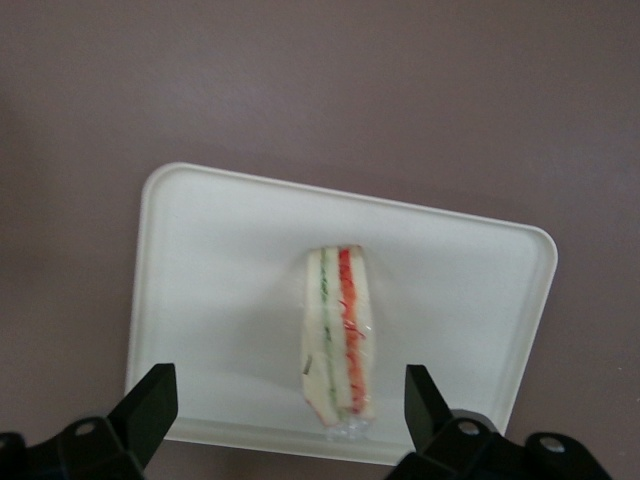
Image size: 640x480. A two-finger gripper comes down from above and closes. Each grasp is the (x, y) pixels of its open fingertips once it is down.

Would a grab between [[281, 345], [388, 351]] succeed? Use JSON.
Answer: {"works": true}

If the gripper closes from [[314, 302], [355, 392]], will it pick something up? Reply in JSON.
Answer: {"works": false, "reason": "too_narrow"}

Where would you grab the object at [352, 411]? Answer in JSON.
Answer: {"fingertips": [[288, 339], [381, 337]]}

